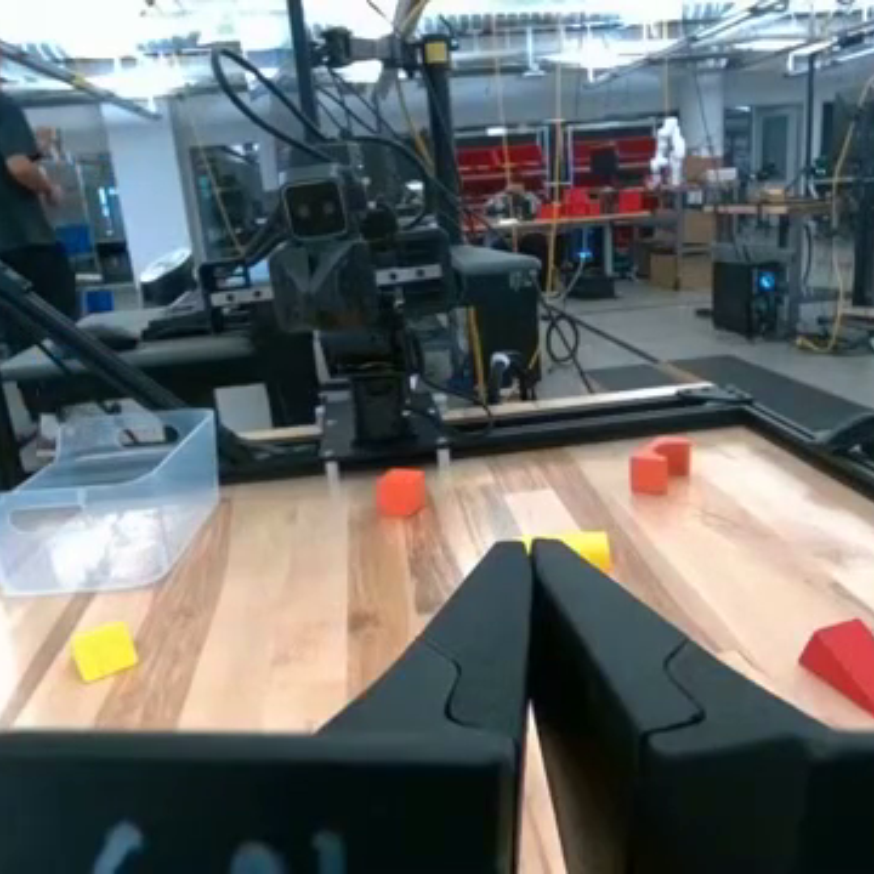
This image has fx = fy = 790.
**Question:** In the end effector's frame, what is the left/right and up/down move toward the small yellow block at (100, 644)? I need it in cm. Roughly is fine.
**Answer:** Left 22 centimeters, then down 22 centimeters

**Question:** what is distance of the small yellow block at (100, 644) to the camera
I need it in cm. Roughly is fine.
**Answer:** 47 centimeters

